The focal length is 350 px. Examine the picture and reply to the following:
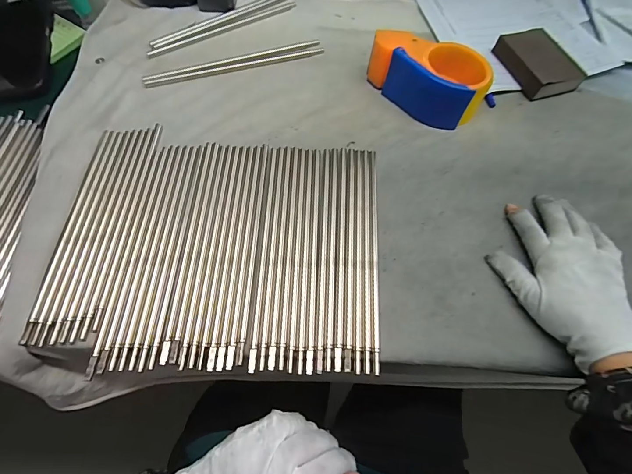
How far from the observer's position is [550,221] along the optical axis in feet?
1.125

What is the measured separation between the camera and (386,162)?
393mm

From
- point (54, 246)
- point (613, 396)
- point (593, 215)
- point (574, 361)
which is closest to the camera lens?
point (613, 396)

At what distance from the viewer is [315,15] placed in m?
0.519

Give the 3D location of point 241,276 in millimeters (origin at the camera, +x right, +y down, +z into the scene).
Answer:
(-69, 36, 326)

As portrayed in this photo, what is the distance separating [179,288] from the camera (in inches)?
12.57

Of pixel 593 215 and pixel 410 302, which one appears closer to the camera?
pixel 410 302

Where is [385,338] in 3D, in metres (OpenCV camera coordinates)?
(0.059, 0.088, 0.303)

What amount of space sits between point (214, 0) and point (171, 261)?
40.5 cm

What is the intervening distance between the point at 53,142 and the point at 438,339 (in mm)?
433

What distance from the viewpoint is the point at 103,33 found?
1.572 ft

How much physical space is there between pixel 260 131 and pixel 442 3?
361 mm

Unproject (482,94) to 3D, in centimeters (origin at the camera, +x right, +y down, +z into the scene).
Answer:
(19.1, -16.3, 40.2)

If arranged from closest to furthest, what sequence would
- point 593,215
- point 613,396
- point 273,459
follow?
1. point 273,459
2. point 613,396
3. point 593,215

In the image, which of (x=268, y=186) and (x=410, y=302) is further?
(x=268, y=186)

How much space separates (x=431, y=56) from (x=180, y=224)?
0.334m

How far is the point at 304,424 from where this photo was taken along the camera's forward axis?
0.253 metres

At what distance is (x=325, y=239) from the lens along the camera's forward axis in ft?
1.130

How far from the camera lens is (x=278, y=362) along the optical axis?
291 millimetres

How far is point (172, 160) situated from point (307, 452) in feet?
1.029

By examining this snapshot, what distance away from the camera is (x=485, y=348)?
304 millimetres

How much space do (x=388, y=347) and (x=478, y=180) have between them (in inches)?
8.57
